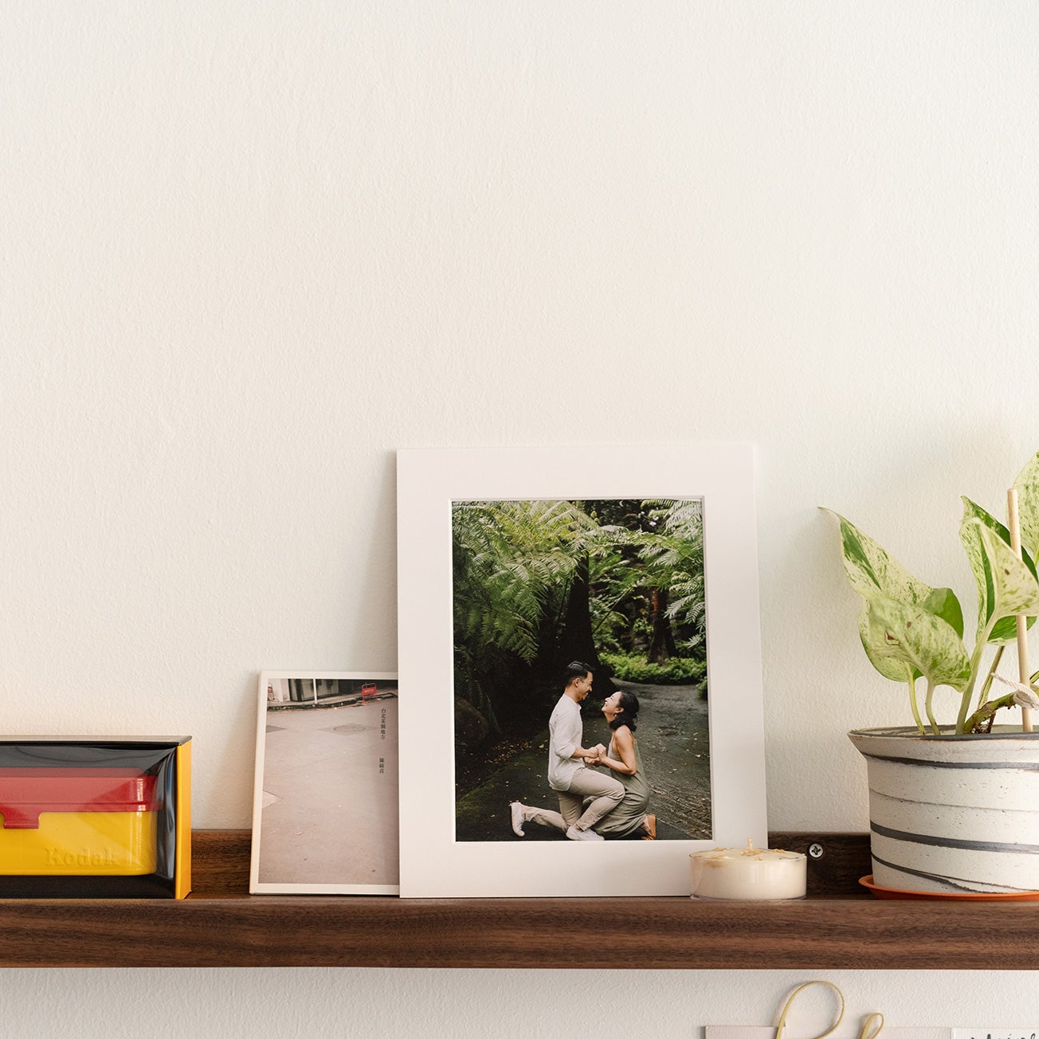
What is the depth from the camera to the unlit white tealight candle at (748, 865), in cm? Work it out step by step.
Opposite edges: (690, 869), (806, 869)
True span across the line of sight ≈ 8.6 cm
Apparent span = 806 − 690 = 116 px
Focal length ≈ 1090 px
Distance = focal length × true span / apparent span = 1090 × 8.6 / 116 = 80.8 cm
